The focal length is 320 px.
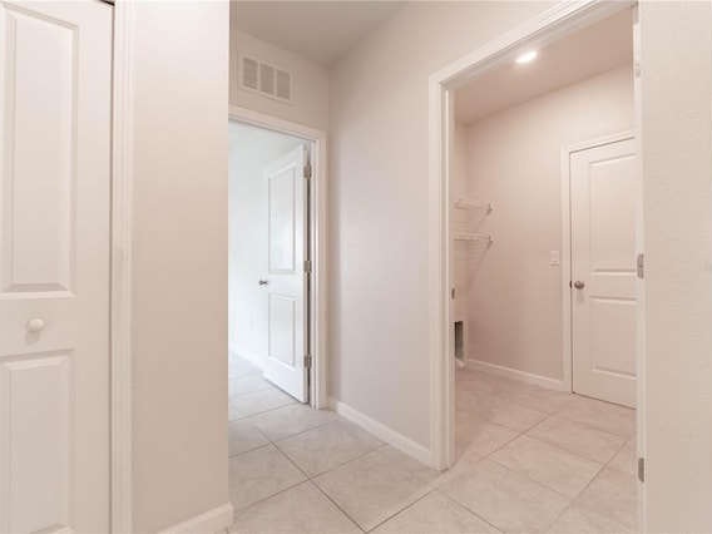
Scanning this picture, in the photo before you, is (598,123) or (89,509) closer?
(89,509)

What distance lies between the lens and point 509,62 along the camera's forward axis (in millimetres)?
1565

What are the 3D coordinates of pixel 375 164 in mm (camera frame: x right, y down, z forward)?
(128, -686, 2150)

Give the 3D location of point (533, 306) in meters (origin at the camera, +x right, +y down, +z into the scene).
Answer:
(1.70, 0.38, 3.12)

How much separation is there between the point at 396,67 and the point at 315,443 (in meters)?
2.43

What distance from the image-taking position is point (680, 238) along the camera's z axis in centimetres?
78

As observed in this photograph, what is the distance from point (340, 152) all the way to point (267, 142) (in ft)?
3.46

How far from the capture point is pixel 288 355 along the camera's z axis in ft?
9.10

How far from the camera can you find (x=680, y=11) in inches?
30.1

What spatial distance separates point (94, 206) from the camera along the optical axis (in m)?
1.10

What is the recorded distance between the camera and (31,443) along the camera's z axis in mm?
1017

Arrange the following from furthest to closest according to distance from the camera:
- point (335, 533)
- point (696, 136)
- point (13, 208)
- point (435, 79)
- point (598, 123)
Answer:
point (598, 123)
point (435, 79)
point (335, 533)
point (13, 208)
point (696, 136)

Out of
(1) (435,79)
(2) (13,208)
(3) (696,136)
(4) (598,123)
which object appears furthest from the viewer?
(4) (598,123)

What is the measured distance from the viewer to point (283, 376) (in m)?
2.85

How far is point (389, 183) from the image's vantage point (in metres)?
2.05

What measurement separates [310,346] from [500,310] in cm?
205

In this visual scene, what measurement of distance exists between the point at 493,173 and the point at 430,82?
1952 mm

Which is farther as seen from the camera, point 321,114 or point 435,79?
point 321,114

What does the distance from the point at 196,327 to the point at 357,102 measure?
1.90 meters

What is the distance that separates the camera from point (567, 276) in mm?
2881

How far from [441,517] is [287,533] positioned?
0.66m

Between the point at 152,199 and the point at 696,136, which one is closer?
the point at 696,136

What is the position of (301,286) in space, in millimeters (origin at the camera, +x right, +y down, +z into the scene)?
(-447, 159, 2591)
